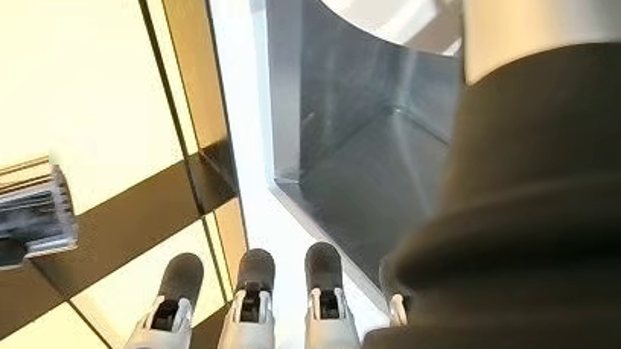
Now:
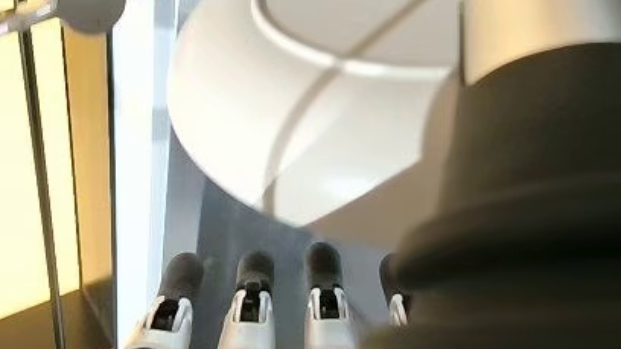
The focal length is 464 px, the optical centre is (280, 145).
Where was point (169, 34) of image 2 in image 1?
out of view
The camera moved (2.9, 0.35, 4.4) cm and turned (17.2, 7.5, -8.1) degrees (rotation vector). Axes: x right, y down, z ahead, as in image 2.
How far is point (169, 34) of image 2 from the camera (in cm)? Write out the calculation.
Match in image 1: out of view, so can't triangulate
Depth by eye ~ 31.1 cm
